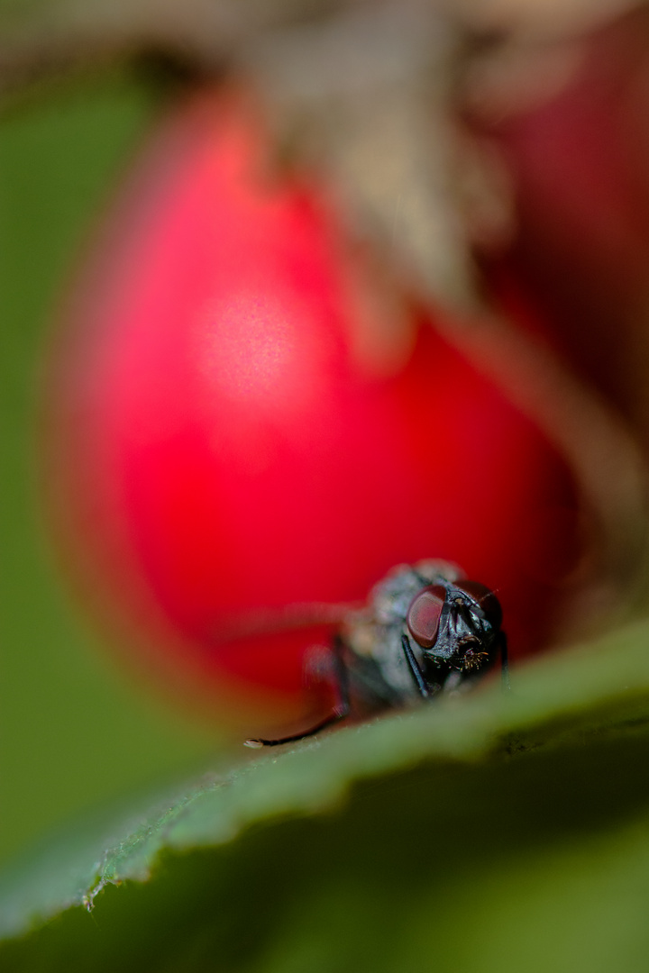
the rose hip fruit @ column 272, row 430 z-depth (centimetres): 5
